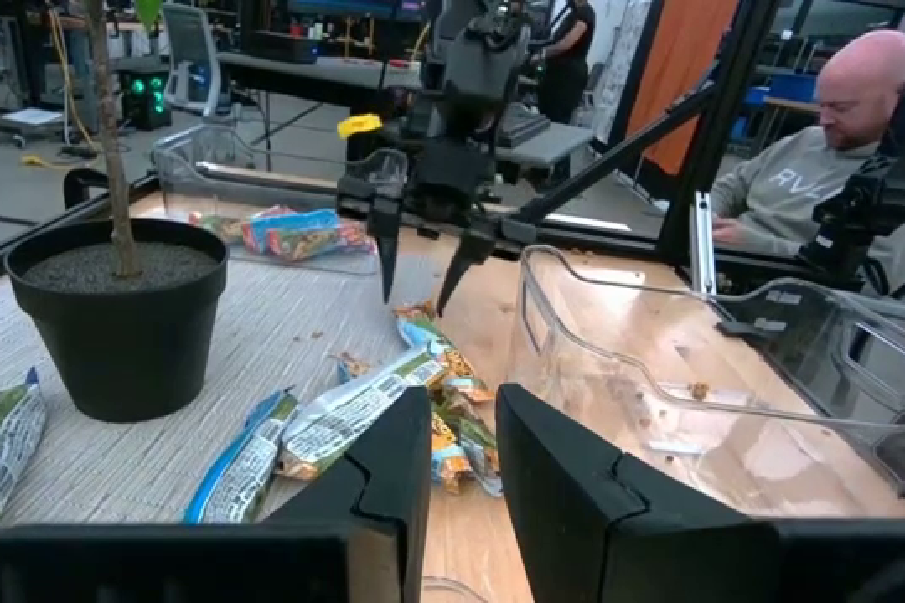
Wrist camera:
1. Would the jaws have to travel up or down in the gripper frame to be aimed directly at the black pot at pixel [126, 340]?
Down
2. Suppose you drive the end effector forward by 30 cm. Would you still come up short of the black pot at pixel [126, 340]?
No
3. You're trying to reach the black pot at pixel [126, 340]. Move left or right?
left
